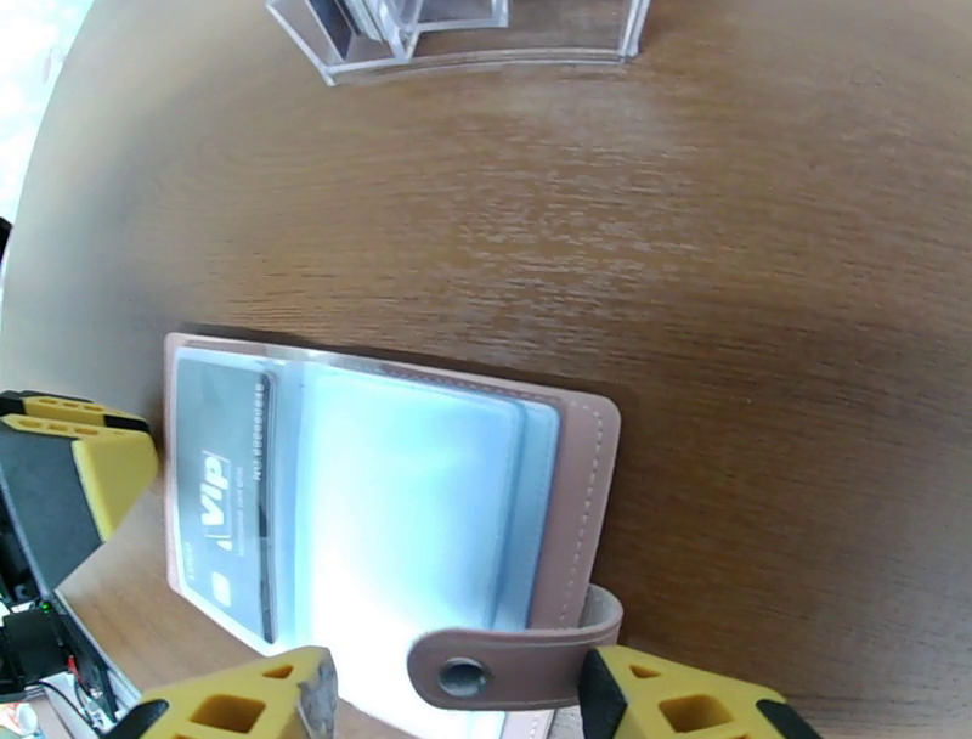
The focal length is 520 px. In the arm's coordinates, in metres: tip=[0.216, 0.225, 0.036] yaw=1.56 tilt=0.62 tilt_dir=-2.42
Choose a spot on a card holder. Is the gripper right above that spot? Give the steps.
Card holder: at (583, 485)
Going straight down, the gripper lands at: (491, 655)
Error right in the image: about 0.010 m
Error up in the image: about 0.030 m
Image right, in the arm's axes = (cos(yaw), sin(yaw)) = (cos(1.56), sin(1.56)) = (0.011, 1.000)
Image up, in the arm's axes = (-sin(yaw), cos(yaw)) = (-1.000, 0.011)
Move = error right * image right + error up * image up = 0.010 * (0.011, 1.000) + 0.030 * (-1.000, 0.011) = (-0.030, 0.010) m
Goal = tip + move = (0.216, 0.225) + (-0.030, 0.010) = (0.186, 0.235) m
Length of the move = sqrt((-0.030)^2 + 0.010^2) = 0.032 m
Lined up (within 0.02 m)? 0.032 >= 0.02, so no
